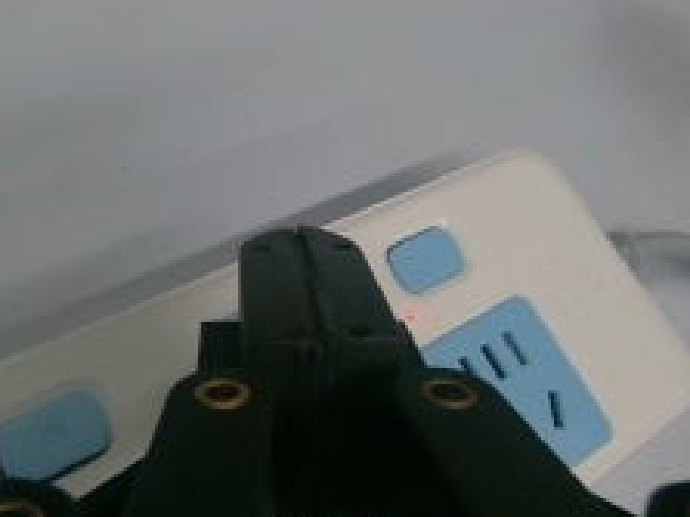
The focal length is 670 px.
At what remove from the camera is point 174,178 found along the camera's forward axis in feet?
0.546

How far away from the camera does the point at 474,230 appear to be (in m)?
0.159

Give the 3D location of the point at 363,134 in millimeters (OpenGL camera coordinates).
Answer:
(5, 36, -197)

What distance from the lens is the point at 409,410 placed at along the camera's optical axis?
0.072 m

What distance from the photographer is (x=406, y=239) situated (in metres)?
0.150

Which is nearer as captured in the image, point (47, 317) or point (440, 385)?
point (440, 385)

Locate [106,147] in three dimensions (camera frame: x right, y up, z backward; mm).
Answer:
(-60, 28, -162)

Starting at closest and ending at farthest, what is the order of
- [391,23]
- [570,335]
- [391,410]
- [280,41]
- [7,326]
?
[391,410] → [7,326] → [570,335] → [280,41] → [391,23]

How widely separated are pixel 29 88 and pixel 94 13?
0.103 ft

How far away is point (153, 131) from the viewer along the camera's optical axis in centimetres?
16.9

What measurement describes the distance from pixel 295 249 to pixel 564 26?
189 millimetres

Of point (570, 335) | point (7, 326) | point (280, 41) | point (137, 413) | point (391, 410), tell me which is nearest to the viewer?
point (391, 410)

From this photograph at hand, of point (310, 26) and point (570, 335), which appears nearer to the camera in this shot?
point (570, 335)

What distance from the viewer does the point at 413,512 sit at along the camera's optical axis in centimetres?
7.1

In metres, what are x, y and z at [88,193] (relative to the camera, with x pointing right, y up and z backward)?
(-0.062, 0.016, -0.155)

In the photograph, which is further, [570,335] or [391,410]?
[570,335]

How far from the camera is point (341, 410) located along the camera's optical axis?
0.268 feet

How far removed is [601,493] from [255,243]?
0.122 m

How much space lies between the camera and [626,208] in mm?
227

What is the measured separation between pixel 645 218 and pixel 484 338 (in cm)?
10.7

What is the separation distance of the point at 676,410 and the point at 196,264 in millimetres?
112

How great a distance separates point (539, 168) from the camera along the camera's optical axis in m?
0.176
